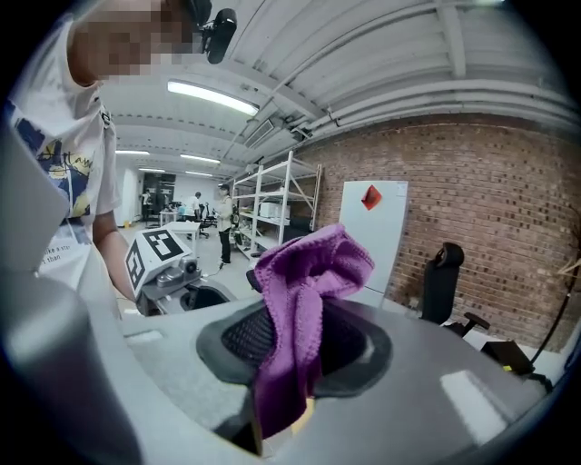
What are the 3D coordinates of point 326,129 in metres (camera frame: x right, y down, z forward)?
(0.437, -1.446, 1.661)

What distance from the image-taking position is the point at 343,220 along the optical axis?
3.682 ft

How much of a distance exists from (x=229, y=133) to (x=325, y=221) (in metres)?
2.93

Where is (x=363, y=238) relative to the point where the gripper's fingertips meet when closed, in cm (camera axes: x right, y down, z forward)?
(52.9, 0.1, 88.3)

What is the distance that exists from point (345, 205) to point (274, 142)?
7.221 feet

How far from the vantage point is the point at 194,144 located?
9.893 ft

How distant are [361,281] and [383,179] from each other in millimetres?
1696

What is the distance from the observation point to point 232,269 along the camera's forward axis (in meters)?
2.35

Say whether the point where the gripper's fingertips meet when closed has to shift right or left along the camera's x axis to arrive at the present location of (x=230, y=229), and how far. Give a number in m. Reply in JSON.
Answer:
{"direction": "left", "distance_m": 1.234}

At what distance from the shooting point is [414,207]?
111.3 centimetres

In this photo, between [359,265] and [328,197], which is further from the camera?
[328,197]

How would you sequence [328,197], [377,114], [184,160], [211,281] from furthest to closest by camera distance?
[184,160] > [328,197] > [377,114] > [211,281]

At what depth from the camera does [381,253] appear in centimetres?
88.4

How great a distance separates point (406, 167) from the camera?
1.14 meters

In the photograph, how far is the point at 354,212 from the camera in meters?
1.04

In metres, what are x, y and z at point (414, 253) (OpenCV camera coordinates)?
(1.191, 0.226, 1.113)

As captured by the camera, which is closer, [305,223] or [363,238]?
[363,238]

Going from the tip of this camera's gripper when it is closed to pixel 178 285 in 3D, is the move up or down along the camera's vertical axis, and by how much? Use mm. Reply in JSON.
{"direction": "down", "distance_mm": 23}

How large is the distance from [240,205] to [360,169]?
4.05m

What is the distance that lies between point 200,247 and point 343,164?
12.021ft

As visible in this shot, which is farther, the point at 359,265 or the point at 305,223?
the point at 305,223

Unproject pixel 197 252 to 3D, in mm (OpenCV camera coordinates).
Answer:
(-2302, 487, 2808)

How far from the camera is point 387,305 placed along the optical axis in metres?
1.29

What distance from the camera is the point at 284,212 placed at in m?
1.72

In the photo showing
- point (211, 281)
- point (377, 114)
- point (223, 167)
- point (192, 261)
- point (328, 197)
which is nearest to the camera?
point (192, 261)

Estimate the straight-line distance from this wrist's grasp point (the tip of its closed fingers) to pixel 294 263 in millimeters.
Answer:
30

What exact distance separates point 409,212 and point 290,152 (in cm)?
156.2
